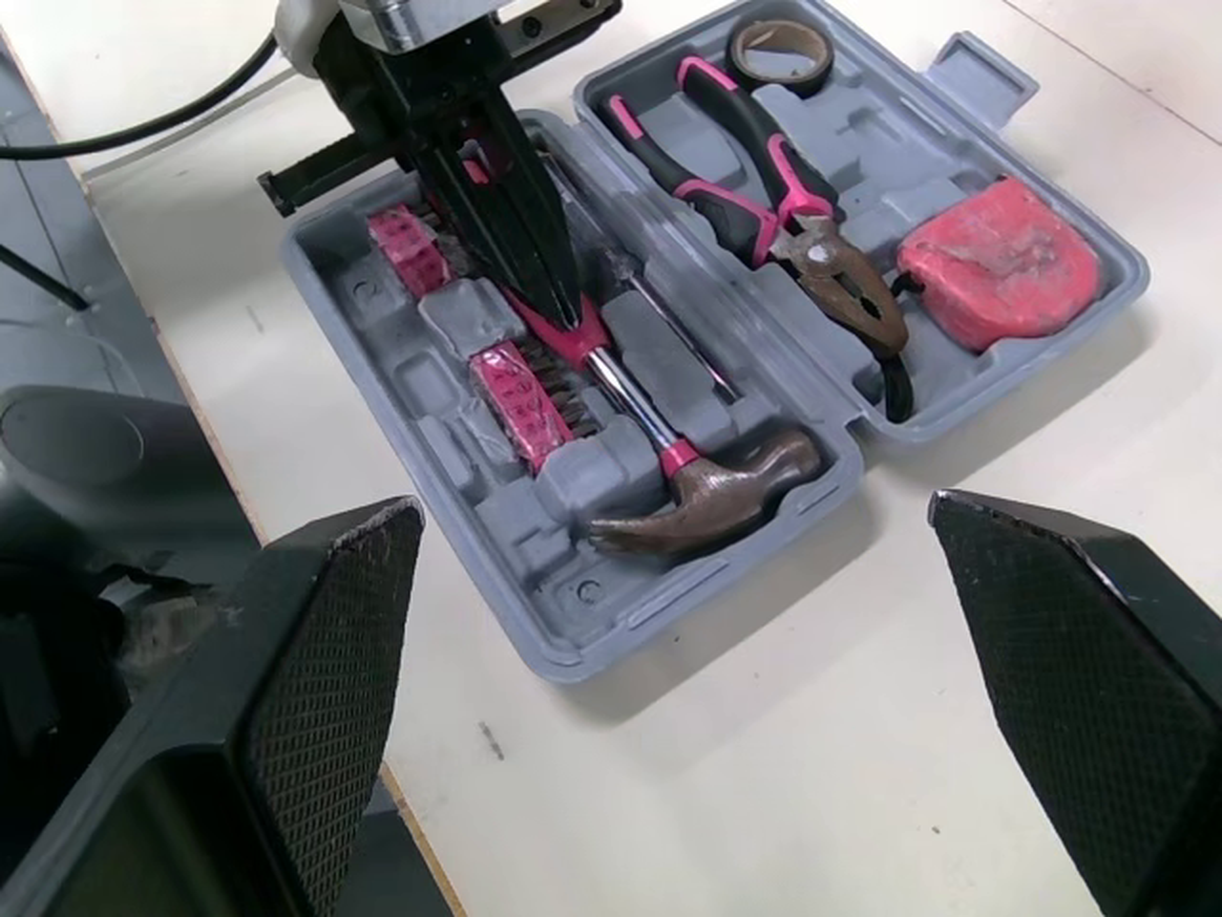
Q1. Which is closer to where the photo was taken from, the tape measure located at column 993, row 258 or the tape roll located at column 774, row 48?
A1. the tape measure

